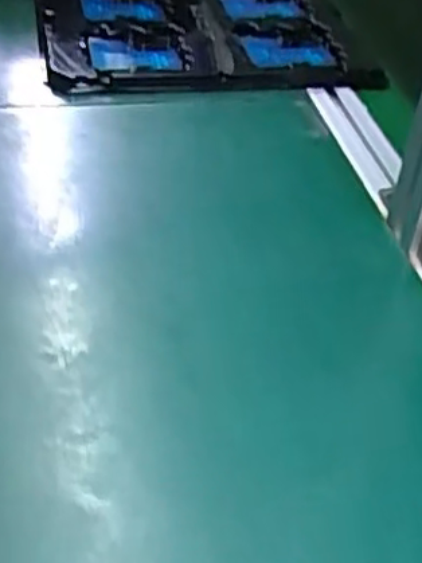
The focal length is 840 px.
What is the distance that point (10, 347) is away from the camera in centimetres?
45.0

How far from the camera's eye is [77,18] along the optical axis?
2.448 ft

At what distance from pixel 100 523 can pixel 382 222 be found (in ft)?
0.97

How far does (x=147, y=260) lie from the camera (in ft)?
1.71

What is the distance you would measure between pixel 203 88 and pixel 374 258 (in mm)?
248

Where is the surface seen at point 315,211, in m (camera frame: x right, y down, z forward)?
(0.068, -0.046, 0.555)

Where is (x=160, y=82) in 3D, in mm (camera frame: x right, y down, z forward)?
(-42, -166, 701)

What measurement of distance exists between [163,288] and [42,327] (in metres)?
0.08

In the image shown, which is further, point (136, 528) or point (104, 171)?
point (104, 171)

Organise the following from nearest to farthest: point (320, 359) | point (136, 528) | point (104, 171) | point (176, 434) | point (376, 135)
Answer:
1. point (136, 528)
2. point (176, 434)
3. point (320, 359)
4. point (104, 171)
5. point (376, 135)

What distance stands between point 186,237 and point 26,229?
10.3 cm

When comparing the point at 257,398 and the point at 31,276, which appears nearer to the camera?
the point at 257,398

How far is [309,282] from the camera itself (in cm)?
49.5

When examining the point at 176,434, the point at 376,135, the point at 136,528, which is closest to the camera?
the point at 136,528

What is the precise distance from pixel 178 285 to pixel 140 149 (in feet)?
0.59

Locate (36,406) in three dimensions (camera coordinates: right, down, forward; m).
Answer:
(-0.089, 0.064, 0.422)

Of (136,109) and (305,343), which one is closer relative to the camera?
(305,343)

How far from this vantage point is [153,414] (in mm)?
429

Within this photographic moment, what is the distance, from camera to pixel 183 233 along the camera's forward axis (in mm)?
546

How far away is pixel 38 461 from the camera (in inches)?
15.60

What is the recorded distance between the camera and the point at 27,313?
473 millimetres

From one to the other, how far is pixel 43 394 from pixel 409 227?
26.1 centimetres

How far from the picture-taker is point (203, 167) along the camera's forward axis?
24.13 inches
